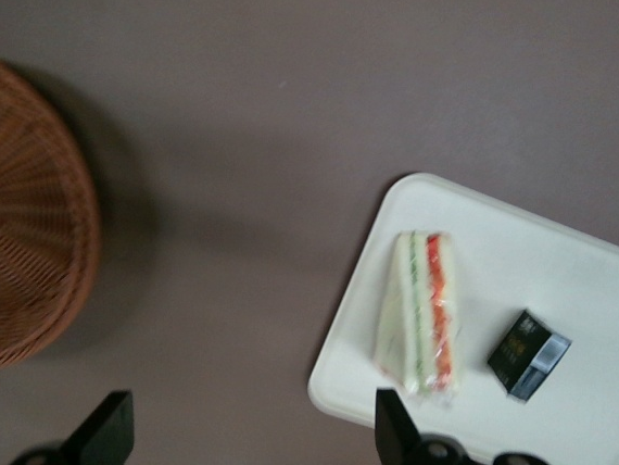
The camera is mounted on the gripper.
What distance separates the spot at (217,128) from the camera, in inches? -> About 15.2 inches.
Quick one: depth of the spot at (376,111), in inches? -> About 15.0 inches.
Which is closest to the camera between the spot at (419,384) and the spot at (83,318)? -> The spot at (419,384).
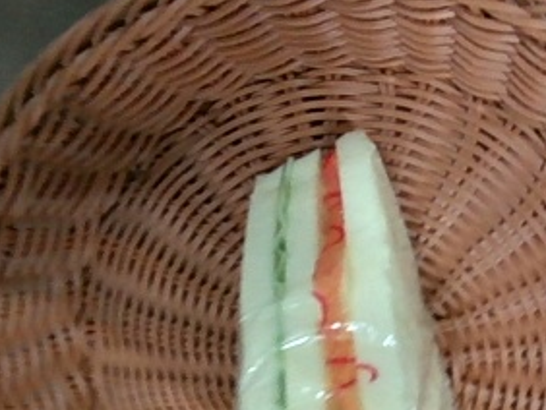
What distance separates the spot at (310,111) from the camera, in inches? -> About 10.8 inches.
Quick one: depth of the spot at (49,91), in inches? -> About 9.8 inches.
Which is closest to the camera between the spot at (424,401) and the spot at (496,184)? -> The spot at (424,401).
